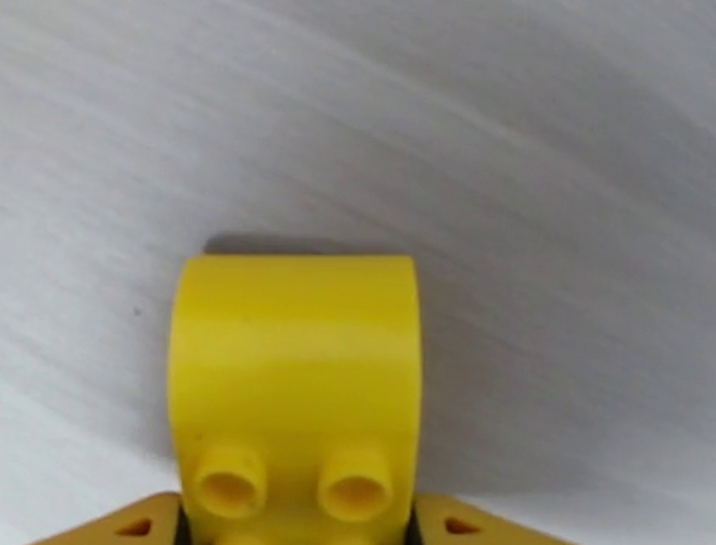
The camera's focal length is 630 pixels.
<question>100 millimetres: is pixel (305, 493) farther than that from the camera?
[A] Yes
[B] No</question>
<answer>B</answer>
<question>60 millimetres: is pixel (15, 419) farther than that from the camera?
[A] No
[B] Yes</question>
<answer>B</answer>
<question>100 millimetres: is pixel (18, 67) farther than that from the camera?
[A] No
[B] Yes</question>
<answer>A</answer>
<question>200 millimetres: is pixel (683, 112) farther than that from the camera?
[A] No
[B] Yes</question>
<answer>A</answer>
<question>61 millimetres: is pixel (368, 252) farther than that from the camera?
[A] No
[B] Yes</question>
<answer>B</answer>
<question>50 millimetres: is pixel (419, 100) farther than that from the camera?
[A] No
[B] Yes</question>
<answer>B</answer>
